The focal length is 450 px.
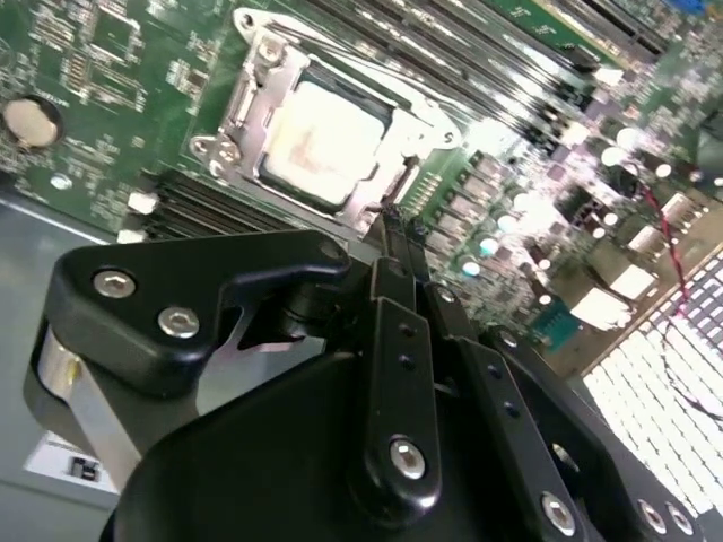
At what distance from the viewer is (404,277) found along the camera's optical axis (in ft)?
0.387

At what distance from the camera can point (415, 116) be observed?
0.614ft

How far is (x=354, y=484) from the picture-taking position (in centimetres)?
6.2

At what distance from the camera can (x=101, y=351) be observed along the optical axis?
0.068 metres

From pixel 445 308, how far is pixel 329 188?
0.335 ft

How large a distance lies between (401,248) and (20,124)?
17.2 cm

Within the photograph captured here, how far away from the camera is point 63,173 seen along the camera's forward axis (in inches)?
8.03

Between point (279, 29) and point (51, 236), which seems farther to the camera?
point (51, 236)

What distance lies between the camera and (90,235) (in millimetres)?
214

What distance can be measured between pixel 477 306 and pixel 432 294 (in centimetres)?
13.2

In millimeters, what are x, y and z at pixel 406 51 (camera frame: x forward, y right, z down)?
(176, 18, -86)

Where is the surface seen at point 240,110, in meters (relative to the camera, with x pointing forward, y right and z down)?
(0.185, -0.049, -0.066)

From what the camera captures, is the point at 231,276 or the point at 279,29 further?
the point at 279,29

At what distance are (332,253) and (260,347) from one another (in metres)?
0.028

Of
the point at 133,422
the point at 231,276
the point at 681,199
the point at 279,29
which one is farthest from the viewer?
the point at 681,199

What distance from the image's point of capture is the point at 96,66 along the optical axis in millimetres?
180

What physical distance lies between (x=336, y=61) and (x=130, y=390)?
150mm

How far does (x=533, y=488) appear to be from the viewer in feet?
0.217

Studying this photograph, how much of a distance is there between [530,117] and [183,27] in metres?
0.145

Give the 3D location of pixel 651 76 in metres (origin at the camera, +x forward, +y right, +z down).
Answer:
(0.184, 0.121, -0.080)

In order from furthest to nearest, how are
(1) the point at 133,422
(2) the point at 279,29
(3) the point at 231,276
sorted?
1. (2) the point at 279,29
2. (3) the point at 231,276
3. (1) the point at 133,422

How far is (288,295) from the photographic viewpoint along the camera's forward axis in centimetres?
10.5
